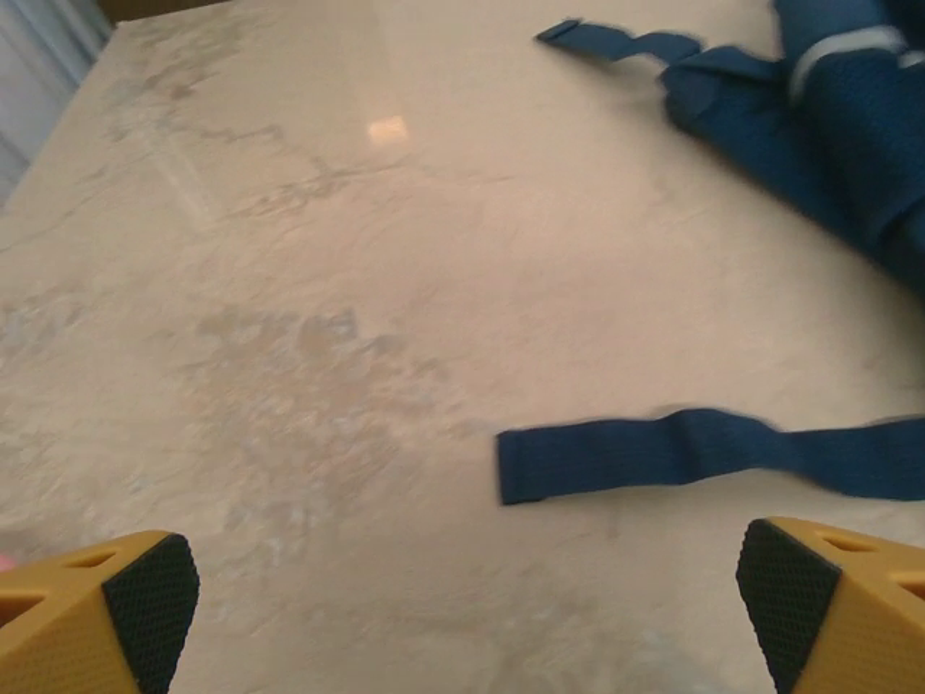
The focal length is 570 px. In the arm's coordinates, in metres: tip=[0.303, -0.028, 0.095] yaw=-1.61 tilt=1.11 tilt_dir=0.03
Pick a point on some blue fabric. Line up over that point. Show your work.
Blue fabric: at (840, 151)
Spot straight below the gripper: (513, 645)
Error right in the image ≈ 0.133 m
Error up in the image ≈ 0.155 m
Image right, in the arm's axes = (cos(yaw), sin(yaw)) = (cos(-1.61), sin(-1.61)) = (-0.039, -0.999)
Image up, in the arm's axes = (-sin(yaw), cos(yaw)) = (0.999, -0.039)
Move = error right * image right + error up * image up = 0.133 * (-0.039, -0.999) + 0.155 * (0.999, -0.039) = (0.150, -0.139) m
New position = tip + move = (0.303, -0.028) + (0.150, -0.139) = (0.453, -0.167) m
Length of the move = sqrt(0.150^2 + (-0.139)^2) = 0.205 m
Already lined up (within 0.02 m)? 0.205 >= 0.02, so no
